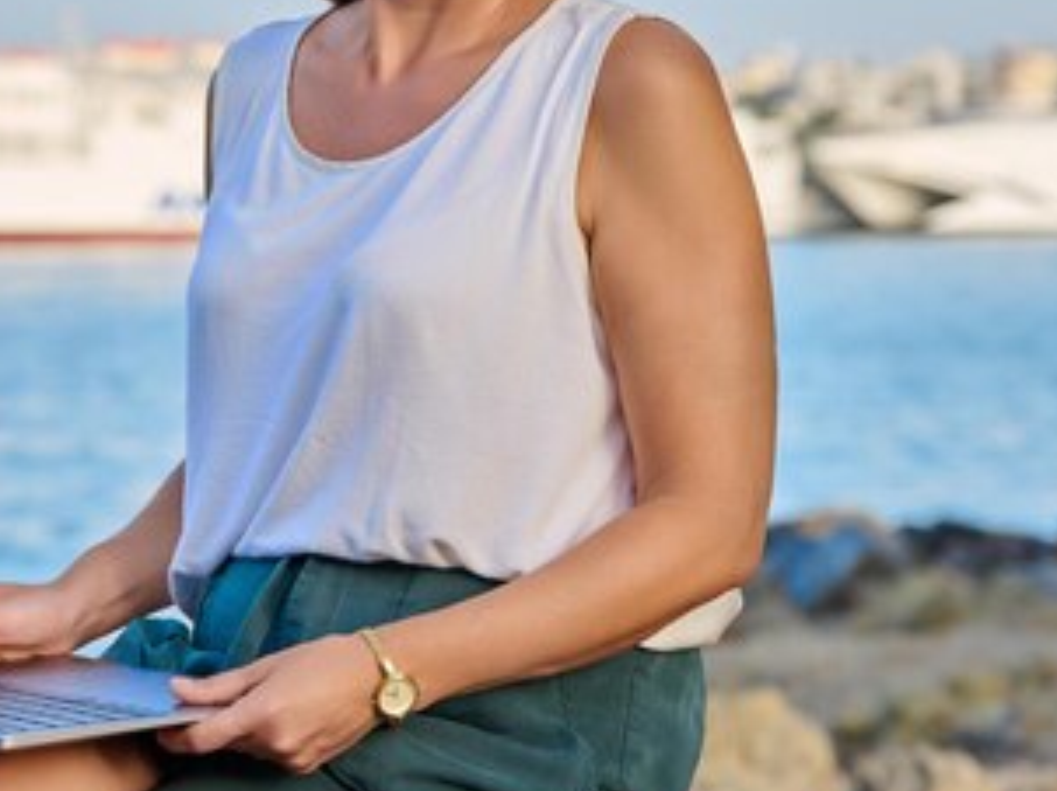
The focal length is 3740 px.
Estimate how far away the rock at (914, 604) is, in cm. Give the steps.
Endpoints: (855, 604), (976, 604)
Physical span ≈ 24.5 cm
Apparent span = 976 - 855 = 121 px
Depth = focal length * physical span / apparent span = 3740 * 24.5 / 121 = 757.3 cm
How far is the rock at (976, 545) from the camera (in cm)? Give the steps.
Endpoints: (900, 532), (1046, 561)
Physical span ≈ 37.7 cm
Apparent span = sqrt((1046 - 900)^2 + (561 - 532)^2) = 149 px
Depth = focal length * physical span / apparent span = 3740 * 37.7 / 149 = 946.3 cm
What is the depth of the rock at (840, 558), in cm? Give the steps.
Endpoints: (766, 585), (885, 522)
Physical span ≈ 29.7 cm
Apparent span = sqrt((885 - 766)^2 + (585 - 522)^2) = 135 px
Depth = focal length * physical span / apparent span = 3740 * 29.7 / 135 = 822.8 cm
